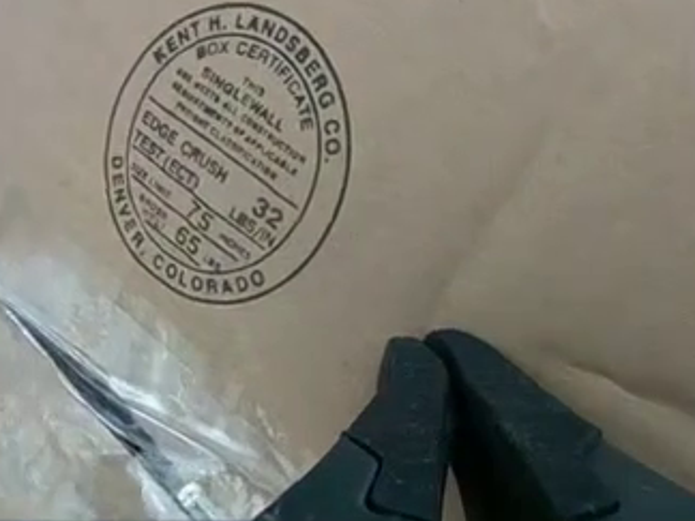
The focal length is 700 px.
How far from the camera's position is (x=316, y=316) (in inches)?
4.93

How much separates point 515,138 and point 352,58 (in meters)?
0.033

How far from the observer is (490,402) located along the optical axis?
82 mm

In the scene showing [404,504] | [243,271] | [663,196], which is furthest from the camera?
[243,271]

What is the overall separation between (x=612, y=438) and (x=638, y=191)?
3.7 cm

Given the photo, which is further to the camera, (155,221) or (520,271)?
(155,221)

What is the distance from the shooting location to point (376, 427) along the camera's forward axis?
75 mm

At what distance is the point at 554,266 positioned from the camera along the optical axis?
0.106 meters

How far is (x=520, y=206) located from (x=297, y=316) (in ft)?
0.146

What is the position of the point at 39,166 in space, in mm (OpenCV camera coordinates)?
(-67, -21, 157)

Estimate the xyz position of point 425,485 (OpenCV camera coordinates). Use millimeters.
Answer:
(7, 21, 63)

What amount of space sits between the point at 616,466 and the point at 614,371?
0.134ft

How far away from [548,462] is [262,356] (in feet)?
0.233

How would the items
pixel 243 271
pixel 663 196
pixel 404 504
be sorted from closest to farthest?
pixel 404 504, pixel 663 196, pixel 243 271

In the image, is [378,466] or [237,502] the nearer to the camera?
[378,466]

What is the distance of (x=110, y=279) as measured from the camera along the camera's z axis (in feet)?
0.484

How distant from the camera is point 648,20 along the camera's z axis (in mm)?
100

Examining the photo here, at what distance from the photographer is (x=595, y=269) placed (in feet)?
0.337

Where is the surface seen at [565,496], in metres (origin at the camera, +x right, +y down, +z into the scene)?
(0.020, 0.021, 0.061)

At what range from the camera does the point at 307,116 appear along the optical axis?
126 mm

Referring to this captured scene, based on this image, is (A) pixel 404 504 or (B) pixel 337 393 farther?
(B) pixel 337 393

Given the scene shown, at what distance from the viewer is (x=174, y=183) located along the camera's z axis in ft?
0.455
